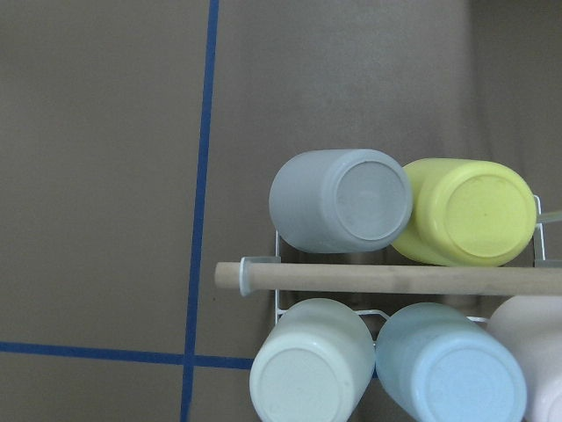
> Distance, point column 374, row 180 to point column 513, row 231? Answer in centimetres.
Around 8 cm.
> Am I right that point column 469, row 88 is closer to the camera than point column 513, row 231, or not? Yes or no?
no
> Need depth of point column 374, row 180 from the camera. Answer in centimetres.
About 22 cm from the camera.
